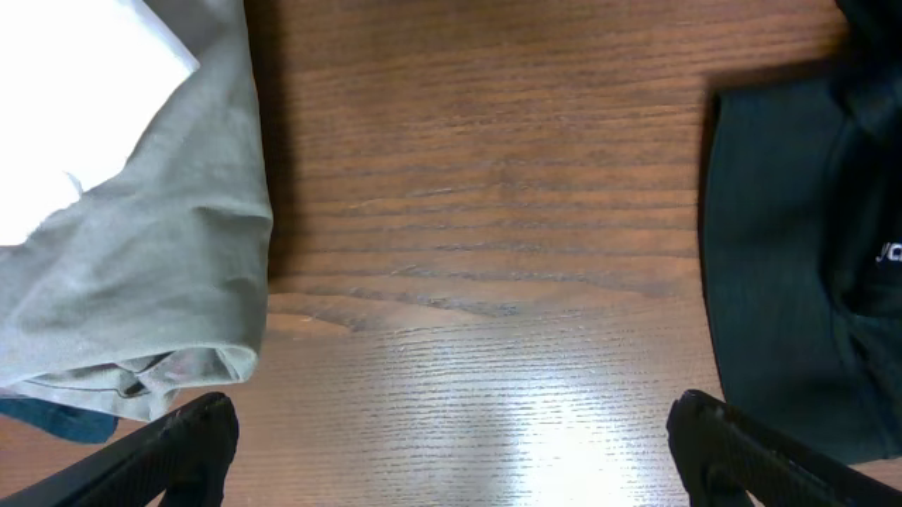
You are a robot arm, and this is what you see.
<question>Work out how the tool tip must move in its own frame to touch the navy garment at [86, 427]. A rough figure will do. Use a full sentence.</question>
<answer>Seen from the gripper's frame, the fingertips reach the navy garment at [86, 427] by moving 8 inches left, 5 inches down and 4 inches forward.</answer>
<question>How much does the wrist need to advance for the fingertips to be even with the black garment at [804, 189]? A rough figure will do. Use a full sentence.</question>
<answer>Moving straight along its axis, the tool tip reaches the level of the black garment at [804, 189] after 6 inches.</answer>
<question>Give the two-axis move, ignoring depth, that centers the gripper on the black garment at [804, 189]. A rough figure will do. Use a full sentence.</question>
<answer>To face the black garment at [804, 189] head-on, the hand should translate 7 inches right and 0 inches up.</answer>
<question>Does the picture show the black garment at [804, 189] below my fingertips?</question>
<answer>No.</answer>
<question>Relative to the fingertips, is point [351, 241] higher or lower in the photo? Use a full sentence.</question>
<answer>Point [351, 241] is higher in the photo.</answer>
